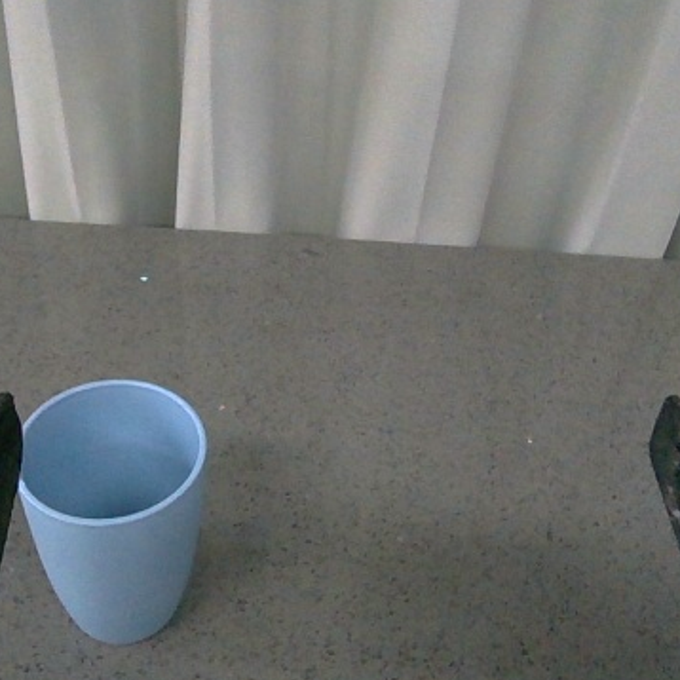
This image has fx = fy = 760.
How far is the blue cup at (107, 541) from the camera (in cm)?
33.9
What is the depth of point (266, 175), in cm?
64.3
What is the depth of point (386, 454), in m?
0.451
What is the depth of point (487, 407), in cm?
49.1
